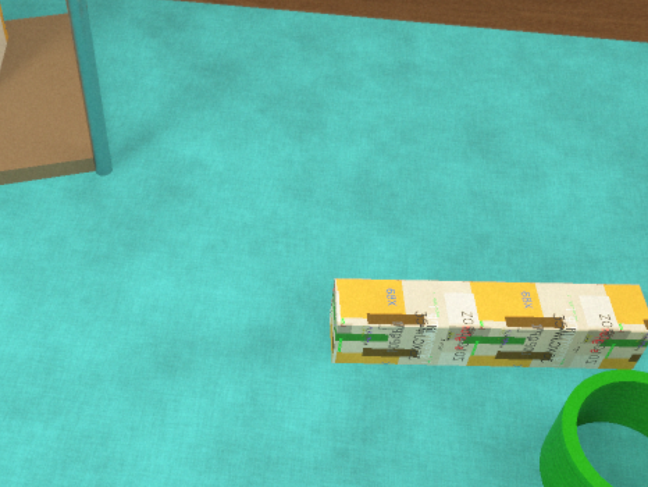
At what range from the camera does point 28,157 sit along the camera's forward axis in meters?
0.644

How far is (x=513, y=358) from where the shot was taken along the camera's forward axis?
1.845 feet

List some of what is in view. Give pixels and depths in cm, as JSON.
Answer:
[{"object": "box", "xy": [488, 323], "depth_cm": 53.8}]

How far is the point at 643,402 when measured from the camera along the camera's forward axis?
0.527 meters

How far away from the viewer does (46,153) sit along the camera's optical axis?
2.126 ft

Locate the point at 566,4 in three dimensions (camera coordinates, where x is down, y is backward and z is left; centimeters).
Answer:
(-57.5, -210.3, -58.1)

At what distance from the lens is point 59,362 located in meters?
0.543

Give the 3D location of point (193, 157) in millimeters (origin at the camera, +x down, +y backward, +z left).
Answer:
(-69, -678, 105)

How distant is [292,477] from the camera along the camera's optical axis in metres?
0.506

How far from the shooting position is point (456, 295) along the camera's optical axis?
0.550 meters

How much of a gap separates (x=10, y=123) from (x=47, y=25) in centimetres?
13.5

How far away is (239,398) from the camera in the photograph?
538 millimetres
